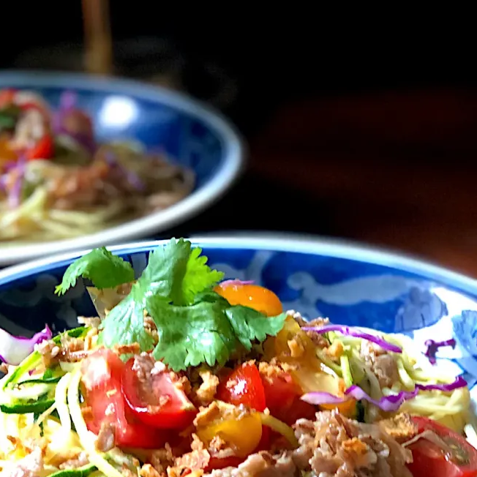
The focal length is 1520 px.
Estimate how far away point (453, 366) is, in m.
0.544
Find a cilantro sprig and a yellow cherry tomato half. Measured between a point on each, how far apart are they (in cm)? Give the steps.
Cilantro sprig: at (174, 306), depth ~ 48.9 cm
Yellow cherry tomato half: at (250, 296), depth ~ 51.7 cm
Difference across the image ~ 2.7 cm
Depth difference = 51.7 - 48.9 = 2.8 cm
Distance = sqrt(difference across the image**2 + depth difference**2) = sqrt(2.7**2 + 2.8**2) = 3.9 cm
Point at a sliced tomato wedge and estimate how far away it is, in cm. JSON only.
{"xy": [114, 403], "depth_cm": 48.5}
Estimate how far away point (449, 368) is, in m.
0.544
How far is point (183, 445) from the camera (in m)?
0.478
